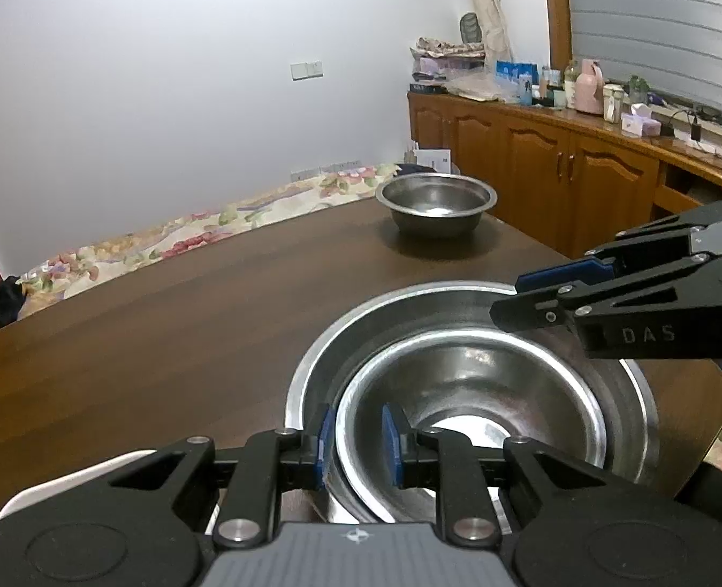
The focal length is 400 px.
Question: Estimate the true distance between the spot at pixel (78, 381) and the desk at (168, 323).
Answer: ~9.6 cm

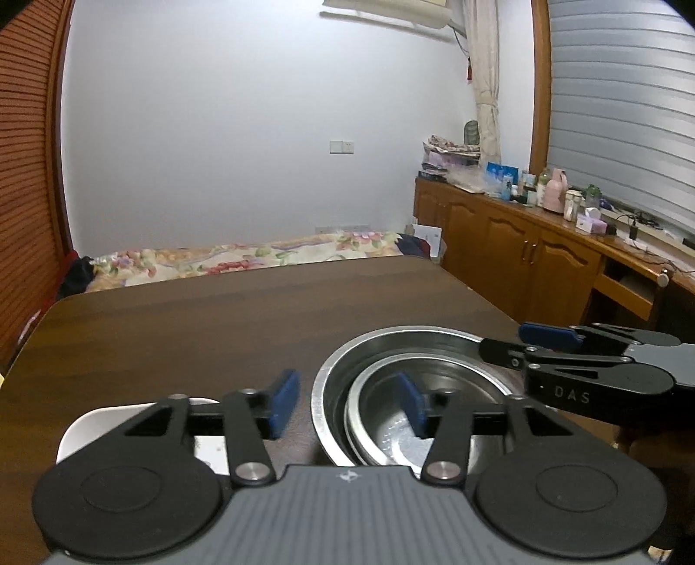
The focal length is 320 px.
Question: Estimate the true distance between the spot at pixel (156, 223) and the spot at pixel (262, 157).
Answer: ~80.8 cm

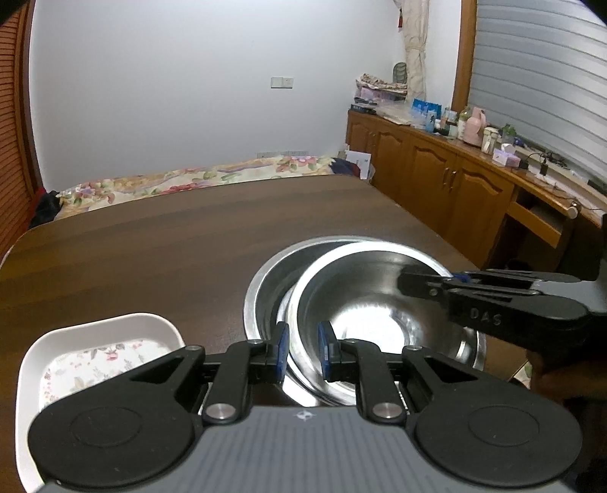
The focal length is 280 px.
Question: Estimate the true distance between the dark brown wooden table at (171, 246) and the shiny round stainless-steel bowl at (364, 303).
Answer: ~23.3 cm

